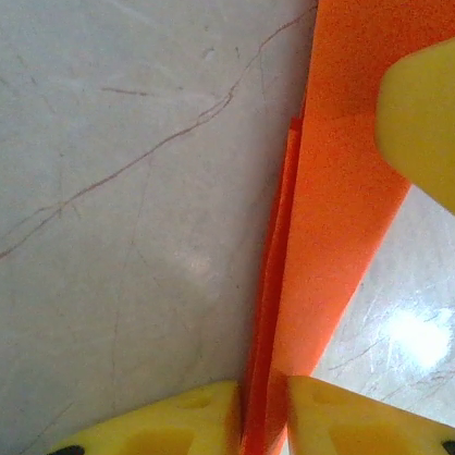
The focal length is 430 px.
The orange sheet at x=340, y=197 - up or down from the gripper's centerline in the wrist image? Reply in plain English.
It has to go up to point at the orange sheet.
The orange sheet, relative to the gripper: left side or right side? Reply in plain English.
Right, as far as I can tell.
